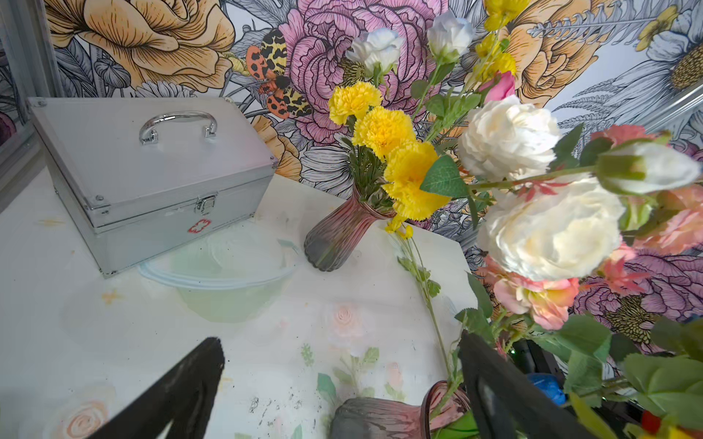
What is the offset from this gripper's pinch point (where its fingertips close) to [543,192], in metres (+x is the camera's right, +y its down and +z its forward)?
(0.119, -0.062, 0.052)

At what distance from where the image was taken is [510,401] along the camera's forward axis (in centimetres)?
7.0

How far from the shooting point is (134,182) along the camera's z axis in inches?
11.06

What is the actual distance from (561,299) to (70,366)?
51.6 cm

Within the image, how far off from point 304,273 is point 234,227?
16.8 centimetres

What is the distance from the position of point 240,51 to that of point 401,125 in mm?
336

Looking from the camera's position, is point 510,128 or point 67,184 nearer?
point 510,128

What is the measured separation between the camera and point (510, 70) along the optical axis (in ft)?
1.386

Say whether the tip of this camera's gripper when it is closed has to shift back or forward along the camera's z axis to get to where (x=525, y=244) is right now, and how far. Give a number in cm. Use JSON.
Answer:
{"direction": "forward", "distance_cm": 5.4}

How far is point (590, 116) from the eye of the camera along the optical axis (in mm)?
614

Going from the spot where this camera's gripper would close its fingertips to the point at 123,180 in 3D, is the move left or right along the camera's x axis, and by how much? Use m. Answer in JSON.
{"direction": "left", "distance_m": 0.247}

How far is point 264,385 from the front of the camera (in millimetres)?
377

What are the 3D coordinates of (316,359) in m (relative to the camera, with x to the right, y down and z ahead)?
(-0.050, 0.245, 0.438)

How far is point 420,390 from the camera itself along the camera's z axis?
0.517 m

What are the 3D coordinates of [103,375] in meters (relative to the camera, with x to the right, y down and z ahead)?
(-0.290, 0.185, 0.296)

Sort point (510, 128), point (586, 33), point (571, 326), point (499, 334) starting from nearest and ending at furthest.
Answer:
point (510, 128), point (571, 326), point (499, 334), point (586, 33)

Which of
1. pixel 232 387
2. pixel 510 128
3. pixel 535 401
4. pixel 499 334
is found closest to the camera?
pixel 535 401

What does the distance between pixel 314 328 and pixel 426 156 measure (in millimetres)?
366

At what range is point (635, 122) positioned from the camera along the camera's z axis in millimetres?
642

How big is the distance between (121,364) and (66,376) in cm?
4.7

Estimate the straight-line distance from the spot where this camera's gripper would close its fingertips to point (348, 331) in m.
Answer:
0.444

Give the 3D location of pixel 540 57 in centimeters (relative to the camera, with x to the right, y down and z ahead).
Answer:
(39.7, -29.3, 49.7)

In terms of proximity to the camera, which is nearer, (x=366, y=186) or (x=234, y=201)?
(x=366, y=186)

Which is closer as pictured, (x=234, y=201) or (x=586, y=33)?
(x=234, y=201)

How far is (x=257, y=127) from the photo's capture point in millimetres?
544

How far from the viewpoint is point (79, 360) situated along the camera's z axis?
11.54 inches

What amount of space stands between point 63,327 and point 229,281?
7.66 inches
